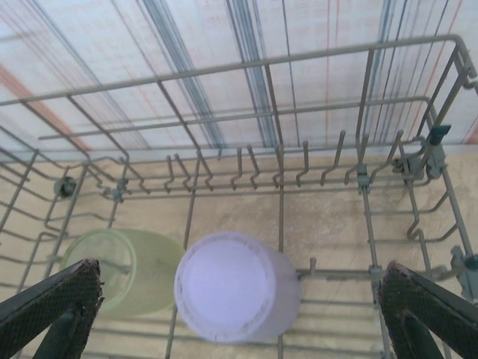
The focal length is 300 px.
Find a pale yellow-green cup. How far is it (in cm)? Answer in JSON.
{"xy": [138, 259], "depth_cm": 21.1}
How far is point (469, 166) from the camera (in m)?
0.34
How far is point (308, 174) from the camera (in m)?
0.38
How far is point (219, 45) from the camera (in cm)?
30.8
